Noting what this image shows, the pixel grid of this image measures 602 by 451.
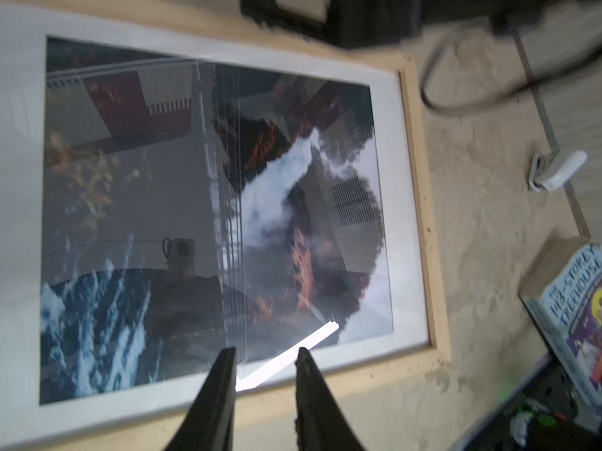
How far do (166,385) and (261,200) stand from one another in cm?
16.6

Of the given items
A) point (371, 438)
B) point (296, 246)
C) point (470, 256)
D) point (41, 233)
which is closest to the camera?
point (41, 233)

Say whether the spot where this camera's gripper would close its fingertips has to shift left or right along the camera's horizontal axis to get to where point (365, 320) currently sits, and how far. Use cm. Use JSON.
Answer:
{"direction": "right", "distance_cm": 8.1}

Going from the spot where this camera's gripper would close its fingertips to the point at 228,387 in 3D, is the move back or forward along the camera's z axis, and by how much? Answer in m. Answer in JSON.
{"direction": "back", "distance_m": 0.020}

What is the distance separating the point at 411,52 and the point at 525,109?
234 mm

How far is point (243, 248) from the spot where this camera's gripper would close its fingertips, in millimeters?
144

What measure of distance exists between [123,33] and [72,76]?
0.189ft

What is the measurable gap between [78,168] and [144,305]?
0.11m

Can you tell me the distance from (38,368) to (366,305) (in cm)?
28.4

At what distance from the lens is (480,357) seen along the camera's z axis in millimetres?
355

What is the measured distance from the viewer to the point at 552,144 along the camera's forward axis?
0.47 m

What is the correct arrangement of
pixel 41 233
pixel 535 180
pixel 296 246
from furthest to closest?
1. pixel 535 180
2. pixel 296 246
3. pixel 41 233

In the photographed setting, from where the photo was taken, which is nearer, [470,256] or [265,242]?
[265,242]

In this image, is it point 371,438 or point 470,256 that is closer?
point 371,438

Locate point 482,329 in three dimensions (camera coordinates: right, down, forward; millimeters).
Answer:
(226, 123, 362)

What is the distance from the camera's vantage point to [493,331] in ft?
1.21

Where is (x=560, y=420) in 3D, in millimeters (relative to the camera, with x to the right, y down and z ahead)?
(293, 209, 344)

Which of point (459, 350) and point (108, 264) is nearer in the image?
point (108, 264)

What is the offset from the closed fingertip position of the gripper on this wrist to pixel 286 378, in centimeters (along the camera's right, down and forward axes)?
(-0.1, 8.5, 14.5)

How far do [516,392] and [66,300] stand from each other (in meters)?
0.52

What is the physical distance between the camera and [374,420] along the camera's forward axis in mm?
279

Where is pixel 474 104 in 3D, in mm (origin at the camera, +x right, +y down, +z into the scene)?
(244, -164, 399)

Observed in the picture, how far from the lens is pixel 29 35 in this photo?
0.17 meters

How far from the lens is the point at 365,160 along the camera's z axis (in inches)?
11.89

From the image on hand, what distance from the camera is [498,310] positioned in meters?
0.38

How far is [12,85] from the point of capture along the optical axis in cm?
16.0

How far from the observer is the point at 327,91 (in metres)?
0.29
